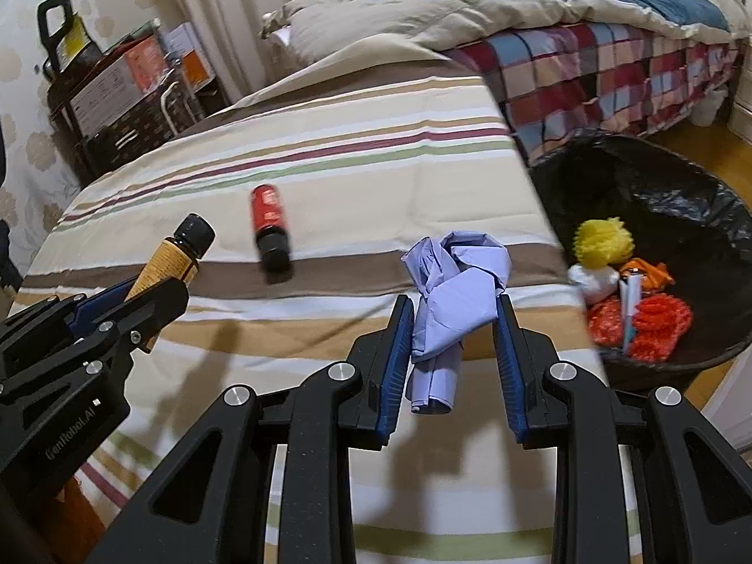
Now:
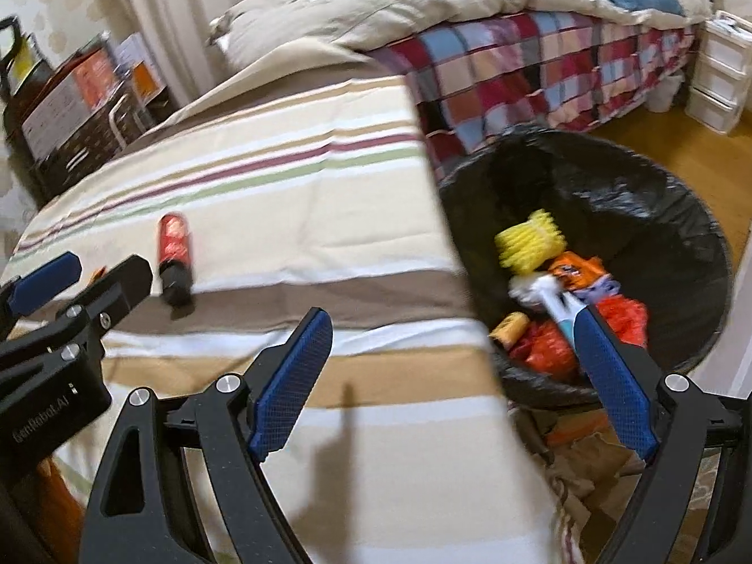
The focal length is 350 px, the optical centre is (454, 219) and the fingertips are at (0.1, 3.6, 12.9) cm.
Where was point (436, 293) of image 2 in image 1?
[544, 262]
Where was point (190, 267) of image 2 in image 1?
[288, 235]
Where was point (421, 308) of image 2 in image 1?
[533, 274]
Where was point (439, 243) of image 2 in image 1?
[541, 222]
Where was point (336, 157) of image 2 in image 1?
[433, 145]
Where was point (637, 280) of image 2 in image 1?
[688, 277]
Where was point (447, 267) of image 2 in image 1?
[550, 242]
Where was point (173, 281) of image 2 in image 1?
[274, 246]
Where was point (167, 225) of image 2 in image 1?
[263, 194]
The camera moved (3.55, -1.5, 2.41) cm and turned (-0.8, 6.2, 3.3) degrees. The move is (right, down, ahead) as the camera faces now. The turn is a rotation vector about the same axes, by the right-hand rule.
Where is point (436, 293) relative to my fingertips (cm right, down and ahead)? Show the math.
Match in image 1: (544, 262)
Lens distortion: small
Without the rotation = (544, 262) rotated by (0.8, -6.2, -3.3) degrees = (507, 252)
Parallax in x = 507 - 436 = 71 px
Pixels from centre = 507 - 454 = 53 px
Depth = (focal length * move right - pixels from centre * move ahead) / parallax = (350 * 3.55 - 53 * 2.41) / 71 = (1242.5 - 127.73) / 71 = 1114.77 / 71 = 15.7 cm
Right of the camera = (x - centre x) * depth / focal length = (436 - 454) * 15.7 / 350 = -0.8 cm
Down from the camera = (y - centre y) * depth / focal length = (293 - 219) * 15.7 / 350 = 3.3 cm
From the fingertips = (right, down, depth) - fingertips = (-0.8, 3.3, 15.7) - (0.1, 3.6, 12.9) = (-0.9, -0.3, 2.8) cm
Between the fingers? no
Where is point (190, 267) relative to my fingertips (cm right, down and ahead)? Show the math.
Match in image 1: (288, 235)
Lens distortion: too large to triangulate
Depth: about 16.8 cm
Right of the camera: about -16.2 cm
Down from the camera: about 2.9 cm
From the fingertips = (right, down, depth) - fingertips = (-16.2, 2.9, 16.8) - (0.1, 3.6, 12.9) = (-16.3, -0.7, 3.9) cm
Between the fingers? no
